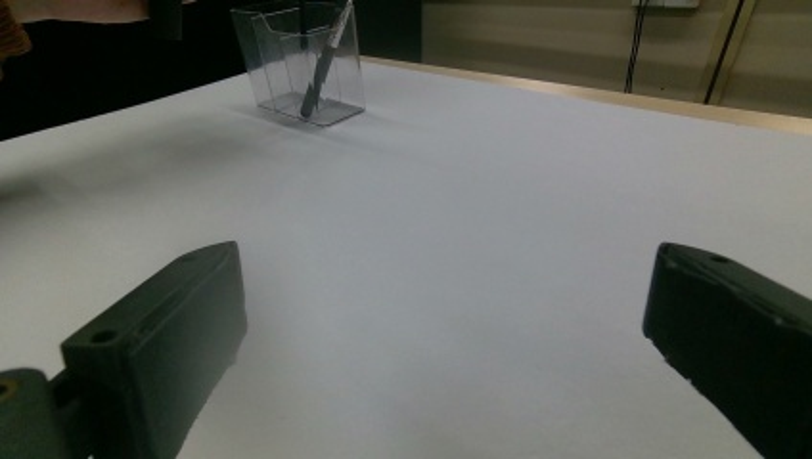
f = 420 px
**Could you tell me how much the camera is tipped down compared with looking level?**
about 36°

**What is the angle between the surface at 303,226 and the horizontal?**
about 0°

